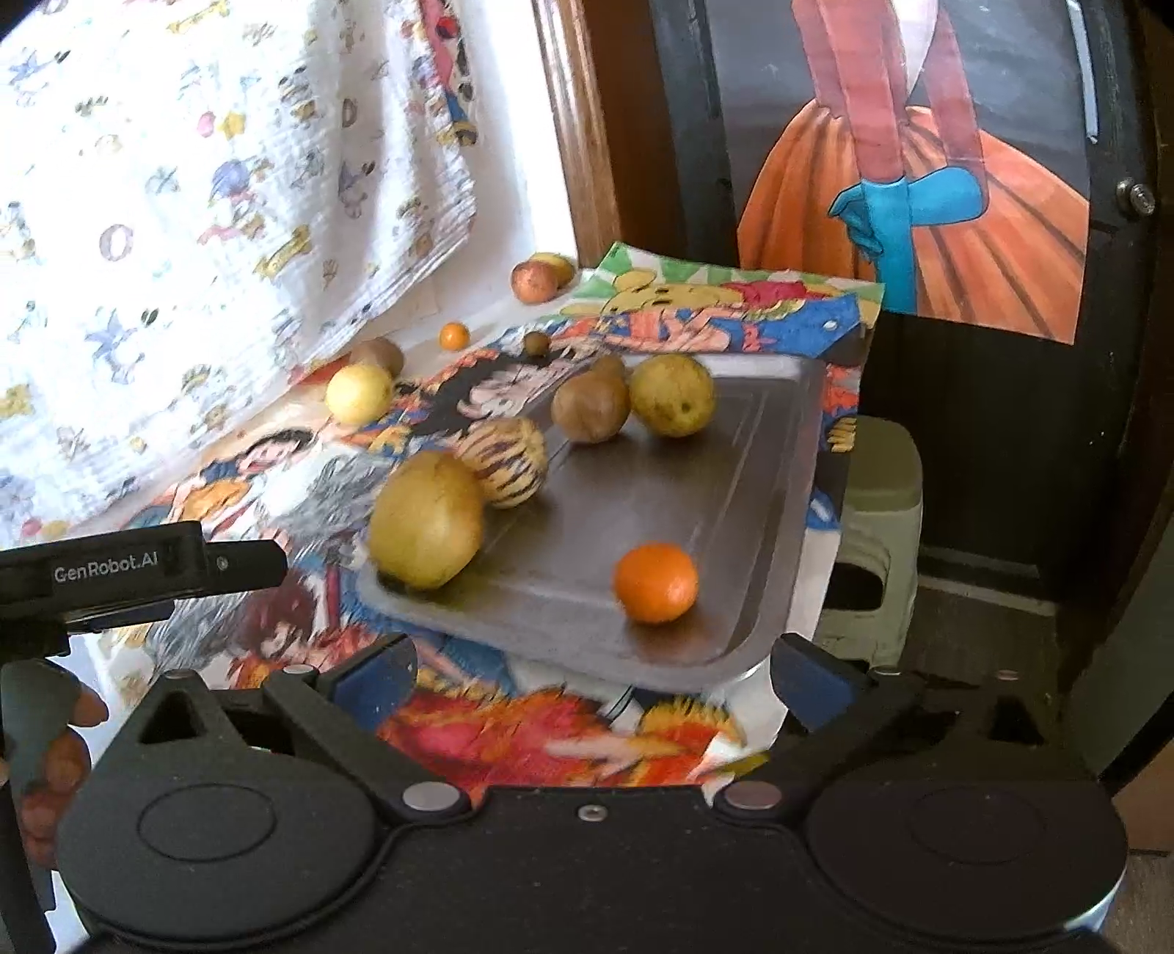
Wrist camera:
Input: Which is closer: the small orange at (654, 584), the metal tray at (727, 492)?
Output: The small orange.
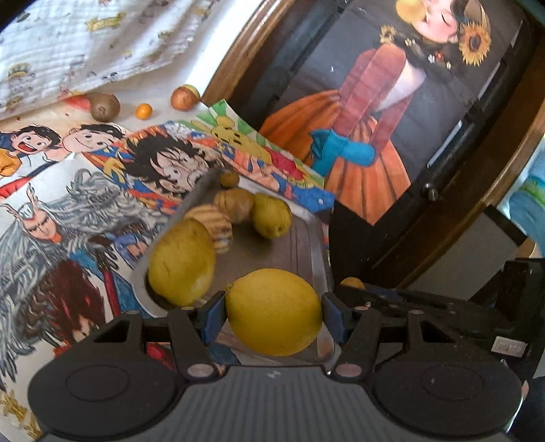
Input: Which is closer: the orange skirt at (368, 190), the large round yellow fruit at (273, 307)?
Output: The large round yellow fruit.
